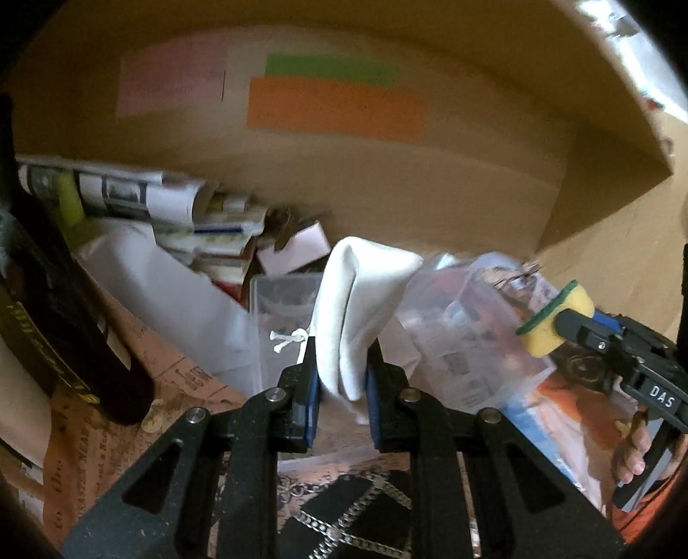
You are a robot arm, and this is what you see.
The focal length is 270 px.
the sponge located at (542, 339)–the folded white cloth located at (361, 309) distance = 6 in
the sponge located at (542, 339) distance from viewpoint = 6 in
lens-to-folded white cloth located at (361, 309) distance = 3 in
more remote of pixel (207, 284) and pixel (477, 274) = Pixel (477, 274)
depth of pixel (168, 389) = 8 in
